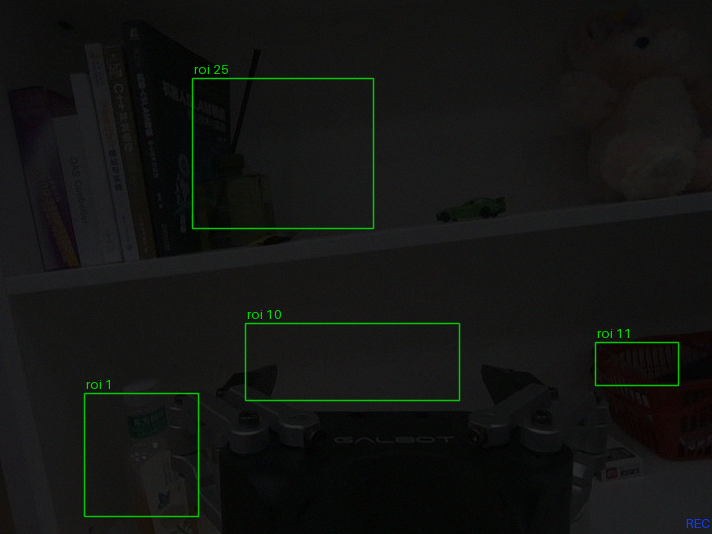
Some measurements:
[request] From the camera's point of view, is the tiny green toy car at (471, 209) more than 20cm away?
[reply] Yes
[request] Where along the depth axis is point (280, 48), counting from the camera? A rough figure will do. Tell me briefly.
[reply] It's about 65cm away.
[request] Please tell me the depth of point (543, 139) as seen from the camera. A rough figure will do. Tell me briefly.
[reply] I'd say 68cm.
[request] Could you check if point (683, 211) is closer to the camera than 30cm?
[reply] No
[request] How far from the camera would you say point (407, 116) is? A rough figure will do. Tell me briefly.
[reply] I'd estimate 67cm.
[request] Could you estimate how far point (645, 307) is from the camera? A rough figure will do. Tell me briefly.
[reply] Maybe 71cm.
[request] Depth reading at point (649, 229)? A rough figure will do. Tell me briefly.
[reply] I'd estimate 70cm.
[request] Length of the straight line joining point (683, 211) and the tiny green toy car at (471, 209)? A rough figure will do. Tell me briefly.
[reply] Just about 22cm.
